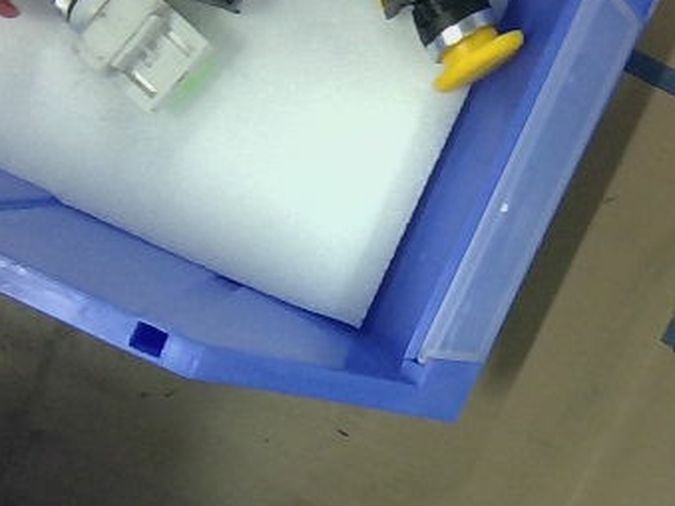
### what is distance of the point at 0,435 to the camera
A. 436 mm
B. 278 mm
A. 436 mm

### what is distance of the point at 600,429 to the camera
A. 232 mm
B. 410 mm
B. 410 mm

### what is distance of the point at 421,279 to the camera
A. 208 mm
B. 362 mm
B. 362 mm

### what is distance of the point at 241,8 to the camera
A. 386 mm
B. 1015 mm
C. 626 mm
A. 386 mm

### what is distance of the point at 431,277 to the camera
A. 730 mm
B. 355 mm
B. 355 mm

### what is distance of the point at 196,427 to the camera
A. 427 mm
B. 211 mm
A. 427 mm

